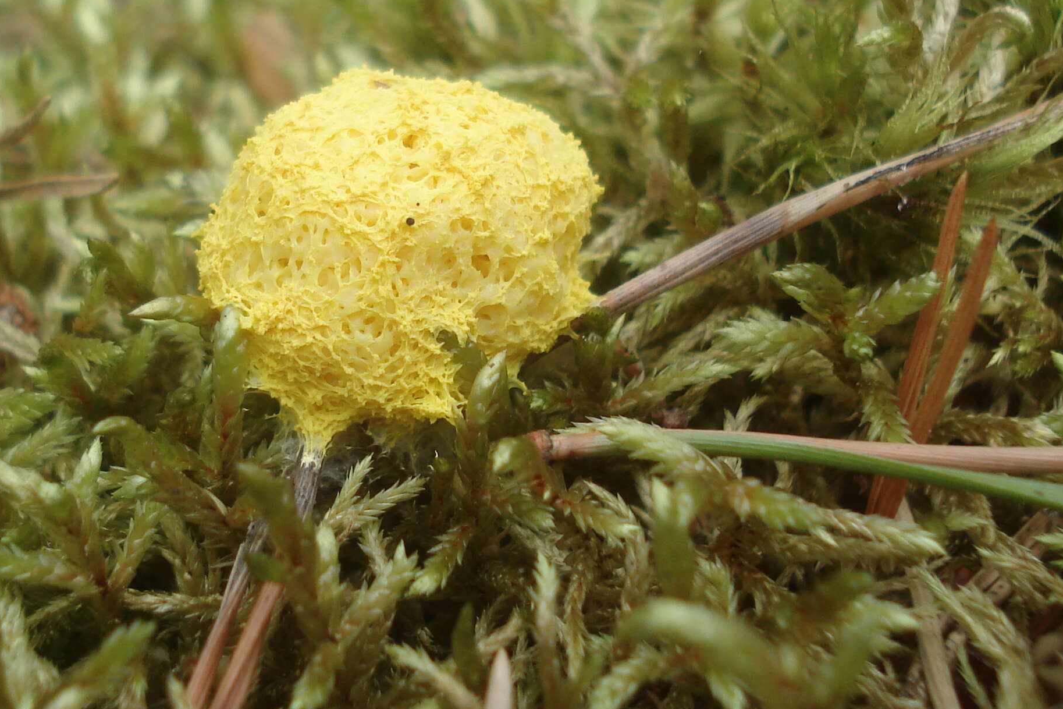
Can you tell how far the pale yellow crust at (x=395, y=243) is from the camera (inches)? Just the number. 2
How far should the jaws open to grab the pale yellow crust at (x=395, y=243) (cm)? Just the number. 2
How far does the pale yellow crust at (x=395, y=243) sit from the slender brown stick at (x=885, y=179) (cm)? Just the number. 3
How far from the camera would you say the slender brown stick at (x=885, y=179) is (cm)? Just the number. 6
